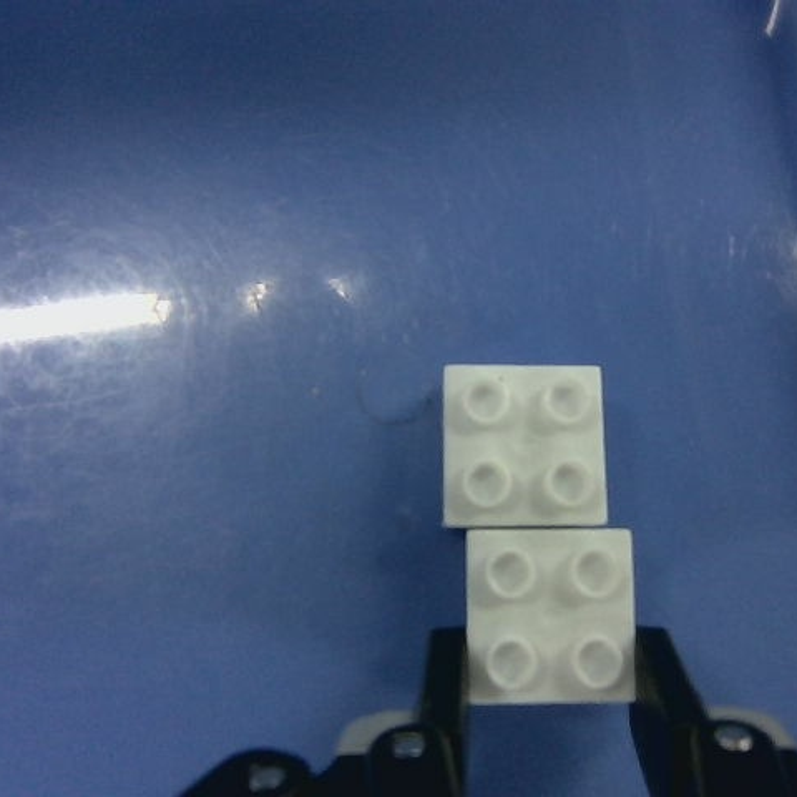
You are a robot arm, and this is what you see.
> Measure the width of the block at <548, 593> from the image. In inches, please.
Approximately 1.2 inches
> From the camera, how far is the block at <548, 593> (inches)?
Approximately 5.6 inches
